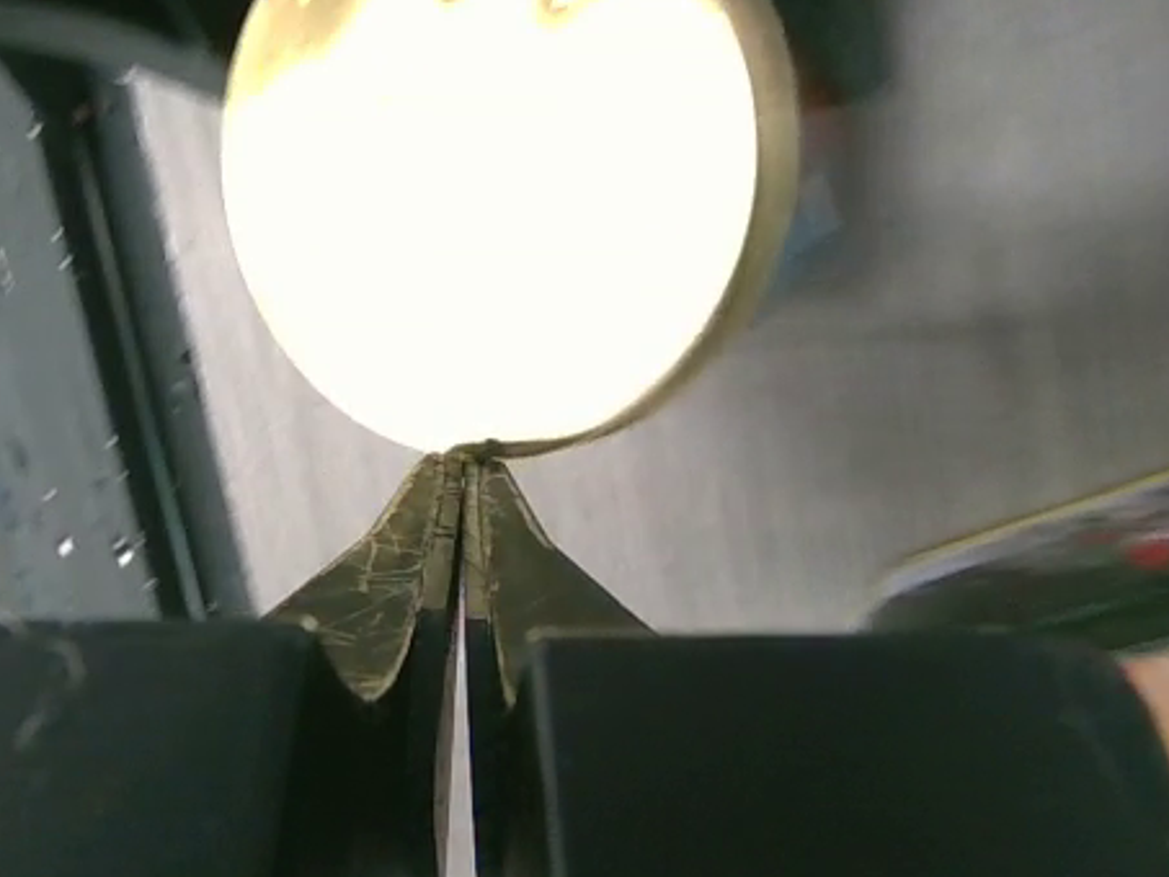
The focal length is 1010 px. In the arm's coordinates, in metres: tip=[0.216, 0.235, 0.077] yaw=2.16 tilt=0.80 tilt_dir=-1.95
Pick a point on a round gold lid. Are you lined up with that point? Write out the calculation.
Round gold lid: pixel (504, 158)
Going straight down, the gripper lands at: (631, 382)
Error right in the picture ~ 0.008 m, after correcting for the viewing angle (in raw pixels, the point is left of the landing spot)
Error up in the picture ~ 0.048 m
Picture right, in the arm's axes = (cos(yaw), sin(yaw)) = (cos(2.16), sin(2.16)) = (-0.556, 0.831)
Picture up, in the arm's axes = (-sin(yaw), cos(yaw)) = (-0.831, -0.556)
Move = error right * picture right + error up * picture up = 0.008 * (-0.556, 0.831) + 0.048 * (-0.831, -0.556) = (-0.044, -0.020) m
Target = tip + move = (0.216, 0.235) + (-0.044, -0.020) = (0.172, 0.215) m
Distance to move = sqrt((-0.044)**2 + (-0.020)**2) = 0.048 m
Lined up (within 0.02 m)? 0.048 >= 0.02, so no
